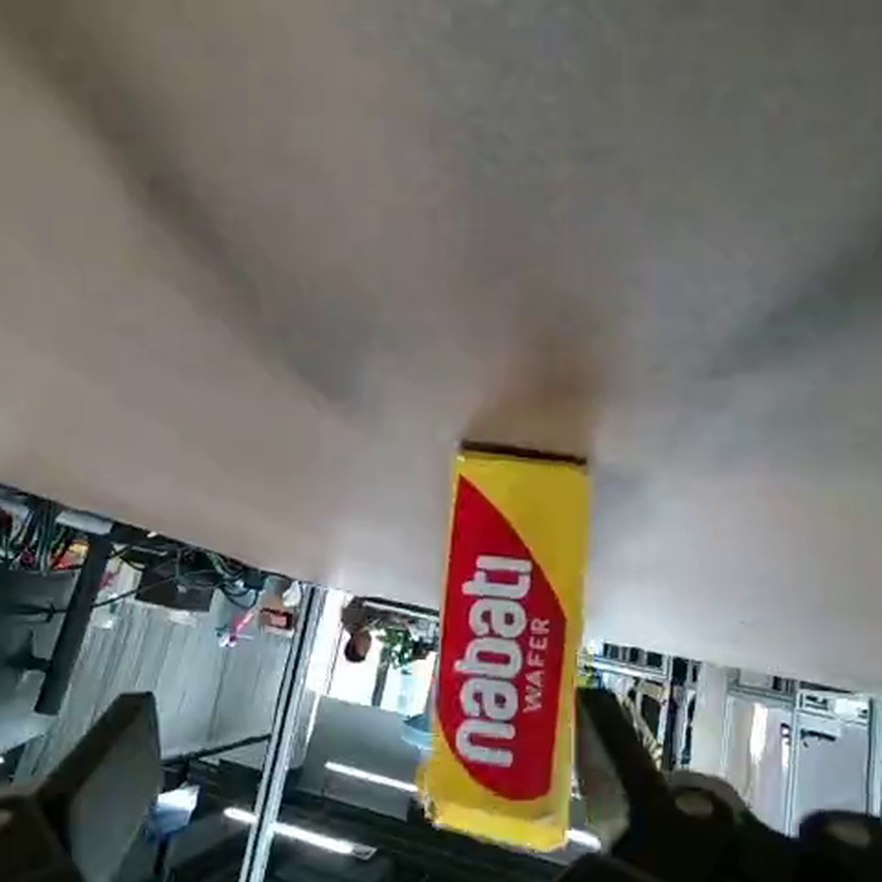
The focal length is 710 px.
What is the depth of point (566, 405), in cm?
15.0
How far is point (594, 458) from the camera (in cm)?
18.5
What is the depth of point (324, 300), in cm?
12.4
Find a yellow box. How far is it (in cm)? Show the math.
Position in the image: (497, 776)
Edge pixels: (490, 839), (528, 459)
Size in the image = √((528 - 490)² + (839 - 459)²) = 382 px
Actual size ≈ 9.1 cm
Depth = focal length · actual size / size in the image = 710 · 9.1 / 382 = 16.9 cm
